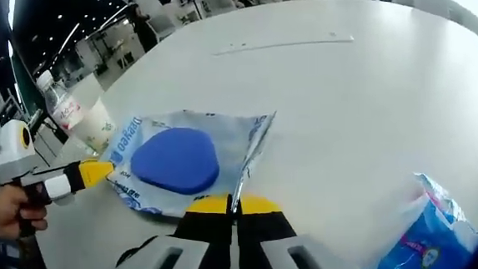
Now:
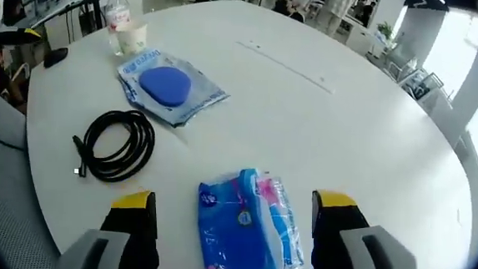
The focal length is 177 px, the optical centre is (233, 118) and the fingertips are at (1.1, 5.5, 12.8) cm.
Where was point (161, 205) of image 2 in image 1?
out of view
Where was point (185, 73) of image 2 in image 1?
[189, 127]
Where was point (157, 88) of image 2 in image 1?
[166, 171]
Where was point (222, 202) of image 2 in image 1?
out of view
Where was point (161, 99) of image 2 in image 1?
[181, 187]
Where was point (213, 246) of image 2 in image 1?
out of view
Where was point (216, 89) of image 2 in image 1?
[251, 121]
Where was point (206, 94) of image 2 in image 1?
[241, 140]
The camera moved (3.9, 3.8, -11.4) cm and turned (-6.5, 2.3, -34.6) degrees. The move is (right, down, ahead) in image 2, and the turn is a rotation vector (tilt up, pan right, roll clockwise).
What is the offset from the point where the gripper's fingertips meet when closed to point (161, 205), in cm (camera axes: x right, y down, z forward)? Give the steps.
In image 1: out of view, so can't triangulate
Estimated depth: about 16.7 cm
Right of the camera: about -8.0 cm
Down from the camera: about 9.5 cm
From the fingertips = (right, down, depth) - fingertips = (-8.0, 9.5, 16.7) - (1.1, 5.5, 12.8) = (-9.1, 4.0, 3.9) cm
If I closed now, would that point be between the fingertips? no
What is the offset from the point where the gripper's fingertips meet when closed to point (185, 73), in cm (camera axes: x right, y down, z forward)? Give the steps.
In image 1: (189, 127)
Lens distortion: small
Corrected for the turn = (189, 127) rotated by (6.5, -2.3, 34.6) degrees = (190, 79)
Disparity in y = 79 - 73 = 6 px, too small to triangulate
Estimated depth: about 30.8 cm
Right of the camera: about -8.8 cm
Down from the camera: about -8.3 cm
From the fingertips = (right, down, depth) - fingertips = (-8.8, -8.3, 30.8) - (1.1, 5.5, 12.8) = (-9.9, -13.8, 18.0) cm
If I closed now, would that point be between the fingertips? no
